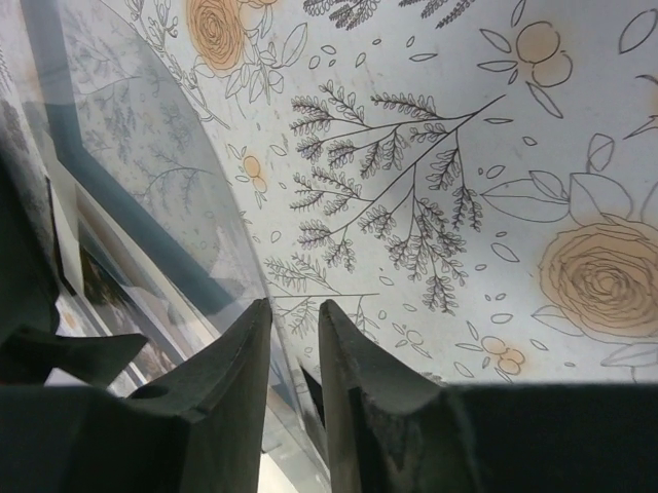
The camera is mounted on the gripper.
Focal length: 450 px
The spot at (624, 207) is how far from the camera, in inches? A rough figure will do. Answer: 5
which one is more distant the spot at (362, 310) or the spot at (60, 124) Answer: spot at (60, 124)
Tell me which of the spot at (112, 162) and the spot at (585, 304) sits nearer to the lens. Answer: spot at (585, 304)
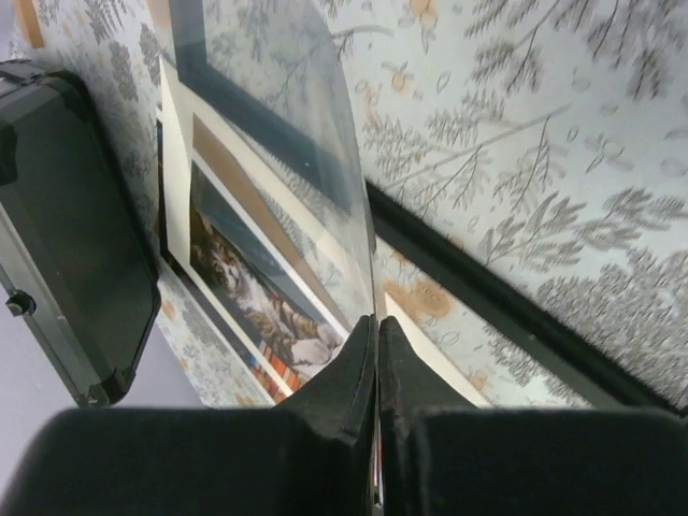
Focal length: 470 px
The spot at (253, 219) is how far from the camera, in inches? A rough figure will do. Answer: 17
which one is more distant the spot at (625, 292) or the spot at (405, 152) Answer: spot at (405, 152)
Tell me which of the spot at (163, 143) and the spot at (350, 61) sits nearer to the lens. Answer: spot at (350, 61)
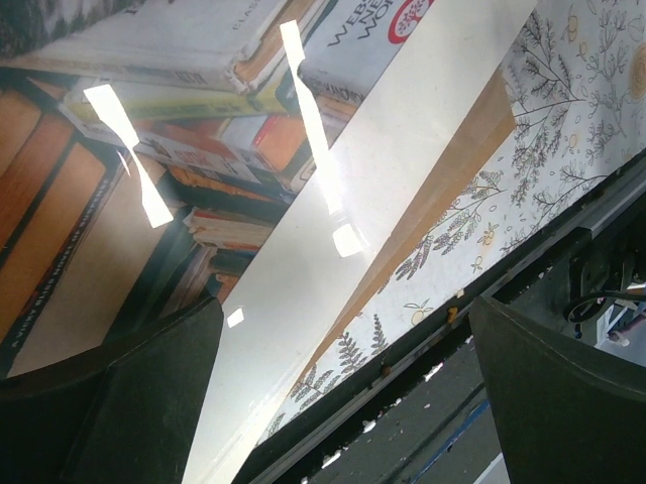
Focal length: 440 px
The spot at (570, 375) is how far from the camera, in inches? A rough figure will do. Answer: 3
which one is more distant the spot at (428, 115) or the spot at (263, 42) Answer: spot at (428, 115)
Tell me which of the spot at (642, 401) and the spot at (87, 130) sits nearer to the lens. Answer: spot at (642, 401)
